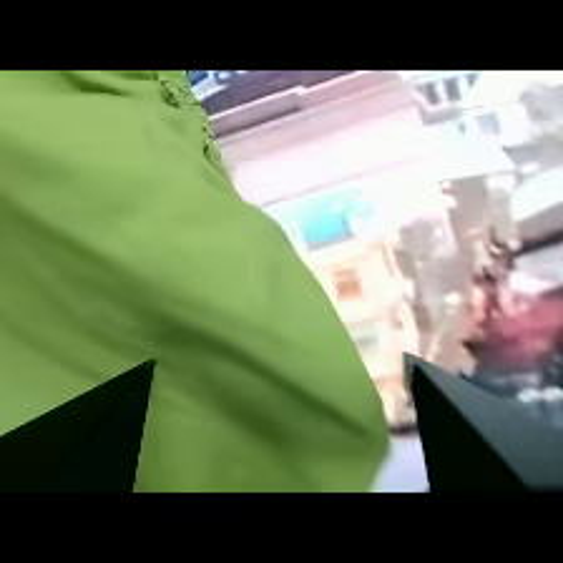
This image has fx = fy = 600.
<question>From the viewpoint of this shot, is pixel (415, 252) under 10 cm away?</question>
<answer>No</answer>
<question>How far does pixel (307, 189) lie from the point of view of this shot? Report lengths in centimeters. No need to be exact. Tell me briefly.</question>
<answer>Somewhere near 22 cm.</answer>
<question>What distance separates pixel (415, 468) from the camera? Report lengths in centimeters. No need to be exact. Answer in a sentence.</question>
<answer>The depth is 22 cm.</answer>
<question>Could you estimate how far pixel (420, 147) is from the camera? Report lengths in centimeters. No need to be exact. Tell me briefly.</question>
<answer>21 cm, roughly.</answer>
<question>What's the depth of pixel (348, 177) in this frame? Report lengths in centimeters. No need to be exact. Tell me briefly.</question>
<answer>22 cm, roughly.</answer>
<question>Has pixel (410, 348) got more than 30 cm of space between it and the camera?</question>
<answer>No</answer>
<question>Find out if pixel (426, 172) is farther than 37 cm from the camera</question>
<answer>No</answer>
